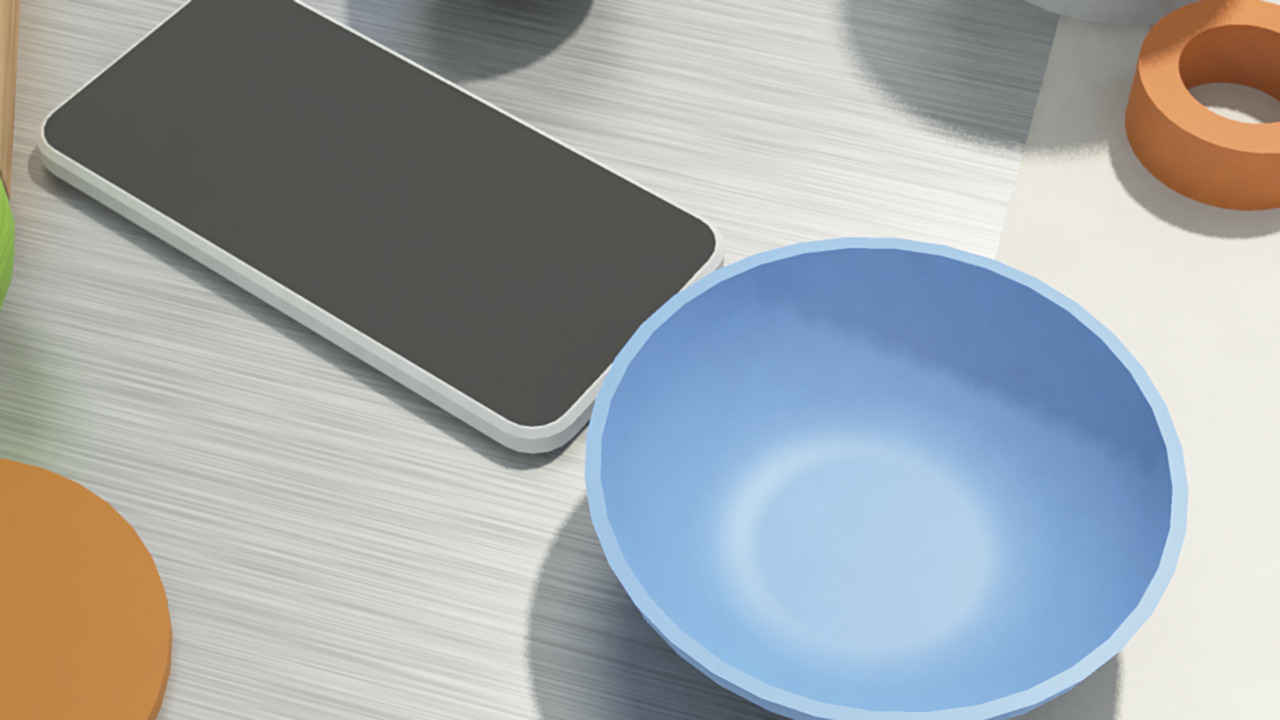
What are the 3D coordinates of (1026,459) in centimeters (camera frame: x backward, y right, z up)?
(-47.7, 7.9, -2.0)

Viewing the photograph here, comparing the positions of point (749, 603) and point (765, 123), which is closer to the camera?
point (749, 603)

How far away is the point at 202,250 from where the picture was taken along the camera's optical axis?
51.4 centimetres

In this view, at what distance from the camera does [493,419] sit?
0.485m

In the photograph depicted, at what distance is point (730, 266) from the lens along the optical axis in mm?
476

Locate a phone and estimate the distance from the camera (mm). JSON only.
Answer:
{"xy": [382, 209], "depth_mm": 519}

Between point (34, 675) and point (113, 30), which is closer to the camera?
point (34, 675)

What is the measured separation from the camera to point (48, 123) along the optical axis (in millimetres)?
535

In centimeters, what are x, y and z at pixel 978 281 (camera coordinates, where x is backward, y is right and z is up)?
(-47.8, 6.9, 1.6)

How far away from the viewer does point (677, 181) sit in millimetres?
536

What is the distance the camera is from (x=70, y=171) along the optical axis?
52.8 cm

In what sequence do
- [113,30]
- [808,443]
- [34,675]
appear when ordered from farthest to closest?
[113,30] → [808,443] → [34,675]

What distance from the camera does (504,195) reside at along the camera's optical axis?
522mm

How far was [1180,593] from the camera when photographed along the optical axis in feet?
1.537

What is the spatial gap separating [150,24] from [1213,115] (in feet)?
0.825

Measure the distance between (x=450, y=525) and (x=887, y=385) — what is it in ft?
0.312

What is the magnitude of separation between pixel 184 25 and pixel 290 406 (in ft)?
0.369

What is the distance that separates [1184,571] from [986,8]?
16.5 cm
